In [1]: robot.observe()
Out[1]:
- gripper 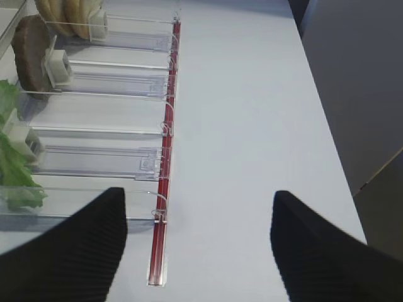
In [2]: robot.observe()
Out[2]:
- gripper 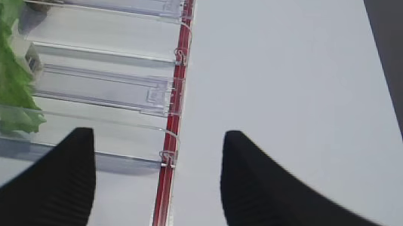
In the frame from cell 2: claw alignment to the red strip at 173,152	right: 9 millimeters, then down: 106 millimeters
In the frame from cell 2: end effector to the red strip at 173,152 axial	154 millimeters
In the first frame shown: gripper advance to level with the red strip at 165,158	205 millimeters
